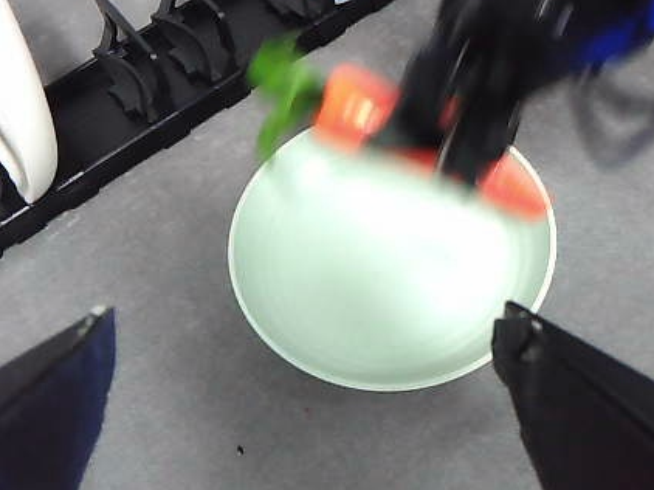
<question>How far is the carrot at (357, 106) from the fingertips, broken down into sideways, up-down and forward-back (millimetres)? No need to be exact. Number only. Count right and up and forward as positive.</question>
<answer>[20, 2, 164]</answer>
<question>gap between jaw tips and the plate at (375, 272) (millimetres)? No need to be exact. Number only.</question>
<answer>319</answer>
